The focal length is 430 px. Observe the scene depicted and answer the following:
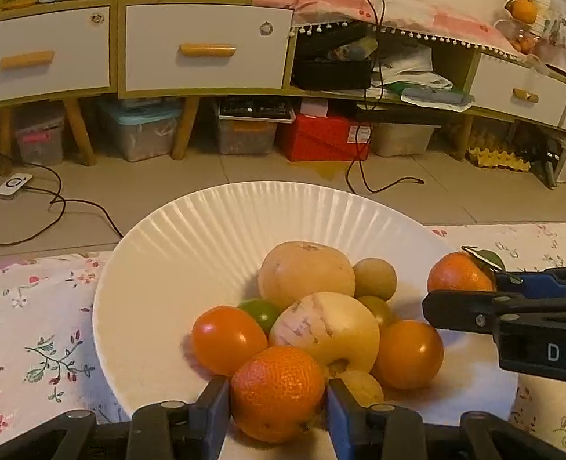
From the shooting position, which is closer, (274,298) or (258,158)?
(274,298)

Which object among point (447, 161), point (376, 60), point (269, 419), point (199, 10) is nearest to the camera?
point (269, 419)

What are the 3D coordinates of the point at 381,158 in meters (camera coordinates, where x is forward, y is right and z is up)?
(1.224, 0.285, 0.212)

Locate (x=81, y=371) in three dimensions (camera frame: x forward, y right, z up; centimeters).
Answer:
(19.2, -10.2, -6.8)

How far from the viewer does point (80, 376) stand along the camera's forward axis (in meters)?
0.189

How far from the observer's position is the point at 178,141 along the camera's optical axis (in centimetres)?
103.3

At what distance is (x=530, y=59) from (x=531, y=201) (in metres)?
0.462

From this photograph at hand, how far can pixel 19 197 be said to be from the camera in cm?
84.5

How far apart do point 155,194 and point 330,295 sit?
795 millimetres

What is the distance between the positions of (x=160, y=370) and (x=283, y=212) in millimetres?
138

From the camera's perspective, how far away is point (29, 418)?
16.2cm

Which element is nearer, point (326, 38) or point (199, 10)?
point (199, 10)

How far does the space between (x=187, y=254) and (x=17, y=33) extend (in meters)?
0.817

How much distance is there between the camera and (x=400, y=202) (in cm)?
104.0

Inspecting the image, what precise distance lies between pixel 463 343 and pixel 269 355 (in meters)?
0.119

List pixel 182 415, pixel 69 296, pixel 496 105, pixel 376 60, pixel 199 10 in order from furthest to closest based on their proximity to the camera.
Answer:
pixel 496 105, pixel 376 60, pixel 199 10, pixel 69 296, pixel 182 415

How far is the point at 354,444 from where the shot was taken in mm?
92

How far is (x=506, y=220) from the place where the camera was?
42.52 inches

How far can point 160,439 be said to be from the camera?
0.261ft

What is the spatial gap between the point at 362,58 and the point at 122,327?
95.2 cm

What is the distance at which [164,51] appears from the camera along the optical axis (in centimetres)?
85.6

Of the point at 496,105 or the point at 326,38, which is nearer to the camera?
the point at 326,38

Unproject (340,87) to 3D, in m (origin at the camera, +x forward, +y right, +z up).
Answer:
(1.018, 0.139, 0.353)
